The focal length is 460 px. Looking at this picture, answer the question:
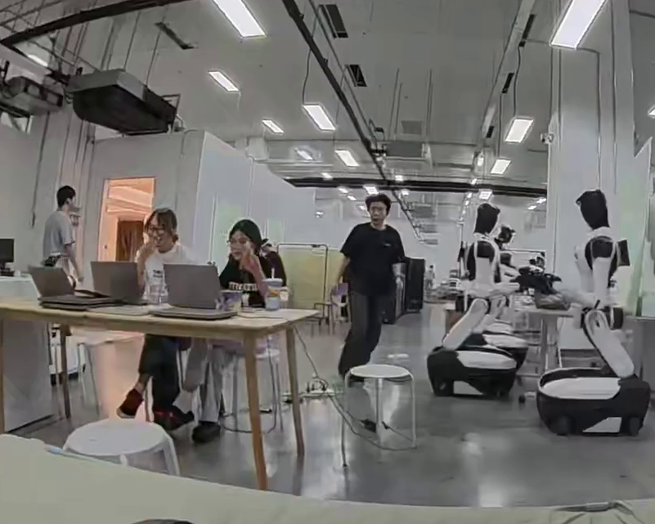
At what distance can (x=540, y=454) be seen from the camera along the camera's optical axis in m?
2.19

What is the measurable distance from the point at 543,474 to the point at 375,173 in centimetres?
766.1

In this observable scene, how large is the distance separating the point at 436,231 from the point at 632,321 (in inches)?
221.20

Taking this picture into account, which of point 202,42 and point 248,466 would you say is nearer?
point 248,466

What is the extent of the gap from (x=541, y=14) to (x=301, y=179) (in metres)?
5.49

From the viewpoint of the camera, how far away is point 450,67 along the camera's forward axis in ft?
25.25

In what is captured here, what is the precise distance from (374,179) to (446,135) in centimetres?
166.3

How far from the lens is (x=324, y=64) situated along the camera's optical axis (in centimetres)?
577.2

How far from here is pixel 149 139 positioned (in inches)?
289.80

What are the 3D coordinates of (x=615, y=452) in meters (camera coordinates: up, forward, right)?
(-1.066, 2.055, 1.528)

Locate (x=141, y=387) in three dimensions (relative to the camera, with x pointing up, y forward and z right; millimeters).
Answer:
(-667, 2510, -1084)

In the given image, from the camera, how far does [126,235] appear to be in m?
7.84

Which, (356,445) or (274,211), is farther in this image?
(274,211)

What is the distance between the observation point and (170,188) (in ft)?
23.60

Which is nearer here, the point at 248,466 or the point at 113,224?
the point at 248,466

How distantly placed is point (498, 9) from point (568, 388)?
5.67 metres

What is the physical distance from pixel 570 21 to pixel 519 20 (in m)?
1.37

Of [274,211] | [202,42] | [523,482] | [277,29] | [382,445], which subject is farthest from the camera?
[274,211]

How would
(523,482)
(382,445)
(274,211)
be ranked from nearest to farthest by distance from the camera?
(523,482) < (382,445) < (274,211)

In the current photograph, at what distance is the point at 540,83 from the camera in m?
6.89

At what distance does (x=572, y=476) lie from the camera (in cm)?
185.0

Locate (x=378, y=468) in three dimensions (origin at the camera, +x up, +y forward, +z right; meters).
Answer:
(-1.020, 2.163, 0.208)

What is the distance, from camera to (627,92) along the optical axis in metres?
4.87
